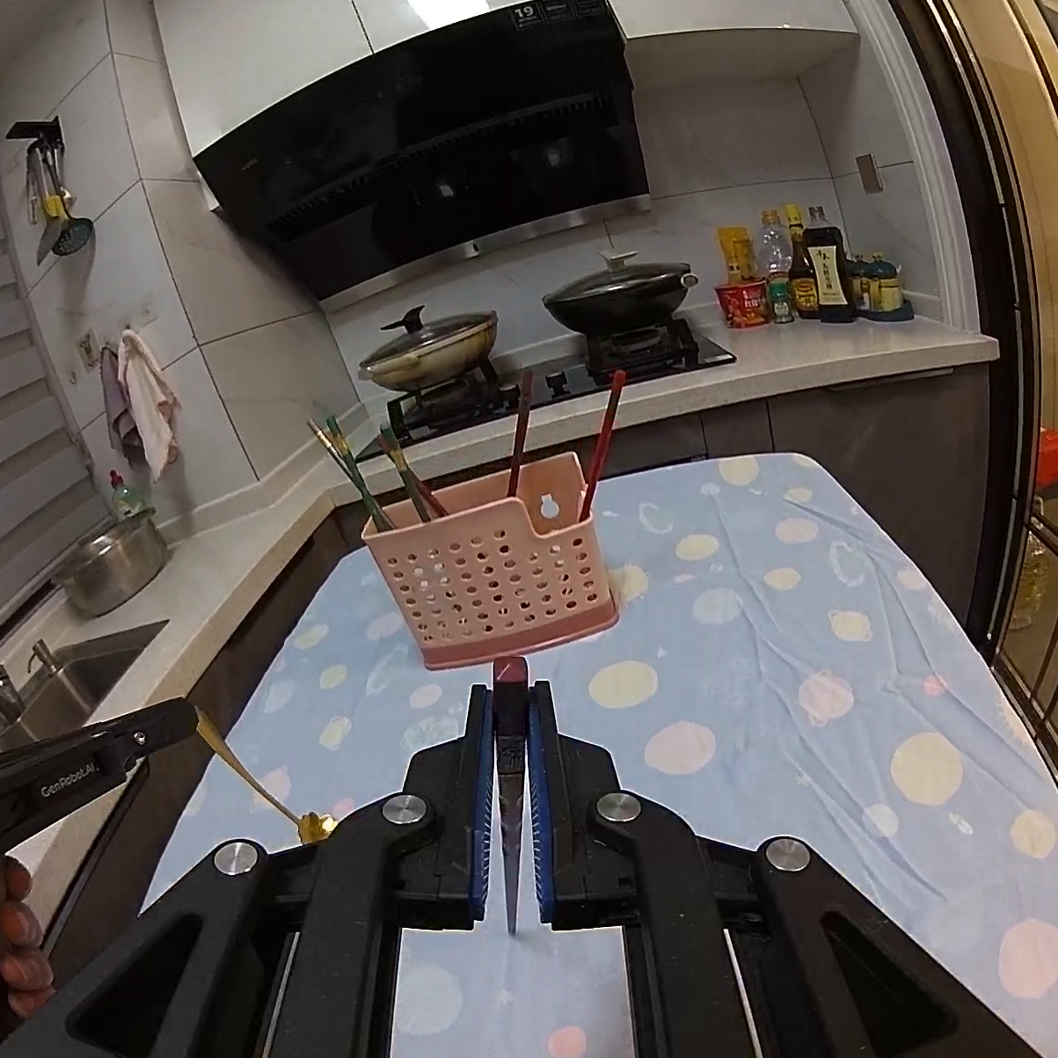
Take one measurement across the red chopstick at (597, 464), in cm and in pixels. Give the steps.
Physical size ~ 12.6 cm
Edge pixels: (583, 521), (621, 371)
Apparent size = sqrt((621 - 583)**2 + (521 - 371)**2) = 155 px
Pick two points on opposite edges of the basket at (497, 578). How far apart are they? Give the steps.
Physical size ~ 18.0 cm
Edge pixels: (394, 597), (596, 538)
Apparent size = sqrt((596 - 394)**2 + (597 - 538)**2) = 210 px
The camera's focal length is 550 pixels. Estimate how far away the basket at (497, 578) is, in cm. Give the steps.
Distance = focal length * physical size / apparent size = 550 * 18.0 / 210 = 47.1 cm
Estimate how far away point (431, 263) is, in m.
1.212
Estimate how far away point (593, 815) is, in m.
0.073
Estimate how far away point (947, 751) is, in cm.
25.1
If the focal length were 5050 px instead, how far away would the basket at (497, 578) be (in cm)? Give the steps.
Distance = focal length * physical size / apparent size = 5050 * 18.0 / 210 = 432.9 cm
